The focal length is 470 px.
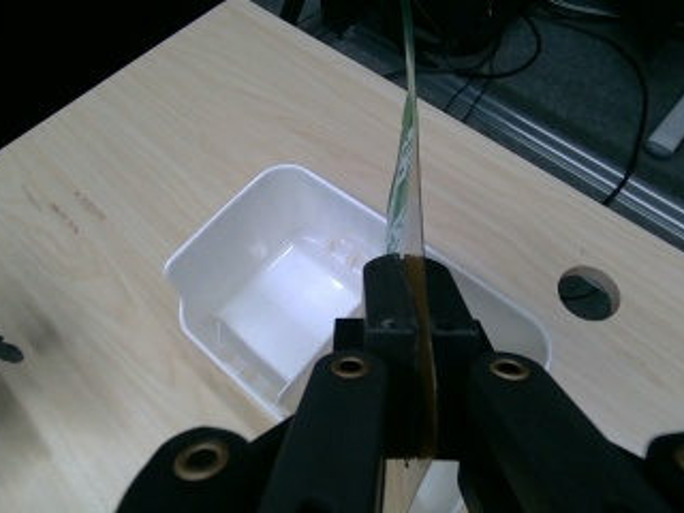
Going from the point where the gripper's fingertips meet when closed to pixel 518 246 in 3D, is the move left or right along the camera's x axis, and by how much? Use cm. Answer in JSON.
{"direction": "right", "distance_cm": 14.4}

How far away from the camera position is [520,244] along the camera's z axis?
406 mm

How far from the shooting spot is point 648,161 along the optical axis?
124.7 centimetres

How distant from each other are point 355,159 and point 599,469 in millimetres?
433

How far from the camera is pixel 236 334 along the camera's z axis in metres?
0.386

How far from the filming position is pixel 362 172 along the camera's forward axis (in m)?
0.458

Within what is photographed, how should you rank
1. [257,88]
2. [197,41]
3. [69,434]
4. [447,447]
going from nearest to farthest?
[447,447] < [69,434] < [257,88] < [197,41]

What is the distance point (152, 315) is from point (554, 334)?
1.098 ft

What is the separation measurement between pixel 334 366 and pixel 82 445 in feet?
1.213

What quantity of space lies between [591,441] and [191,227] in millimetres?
425

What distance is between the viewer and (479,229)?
1.366ft

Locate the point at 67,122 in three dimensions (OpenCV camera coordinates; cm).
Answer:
(-30.4, -14.8, 51.8)

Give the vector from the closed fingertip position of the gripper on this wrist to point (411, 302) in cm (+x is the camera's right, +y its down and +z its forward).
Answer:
(0.2, 0.0, -2.3)

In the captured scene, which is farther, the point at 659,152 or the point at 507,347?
the point at 659,152

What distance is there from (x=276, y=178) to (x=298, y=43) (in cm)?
26.9

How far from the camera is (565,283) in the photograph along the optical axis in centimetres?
40.0

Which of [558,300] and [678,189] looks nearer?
[558,300]

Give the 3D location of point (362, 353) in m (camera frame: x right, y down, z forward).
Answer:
(0.003, 0.015, 0.074)

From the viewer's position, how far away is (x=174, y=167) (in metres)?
0.476

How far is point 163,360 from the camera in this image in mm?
382

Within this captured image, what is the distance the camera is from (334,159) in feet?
1.534

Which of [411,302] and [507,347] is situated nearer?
[411,302]

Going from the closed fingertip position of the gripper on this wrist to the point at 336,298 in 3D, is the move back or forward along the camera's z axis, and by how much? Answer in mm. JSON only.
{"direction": "forward", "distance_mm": 282}

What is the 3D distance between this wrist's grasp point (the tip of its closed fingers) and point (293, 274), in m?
0.300

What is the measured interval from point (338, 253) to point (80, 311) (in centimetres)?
23.2

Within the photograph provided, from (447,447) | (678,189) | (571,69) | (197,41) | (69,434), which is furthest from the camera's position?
(571,69)

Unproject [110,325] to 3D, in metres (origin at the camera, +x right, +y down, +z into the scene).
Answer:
(-0.199, 0.060, 0.401)
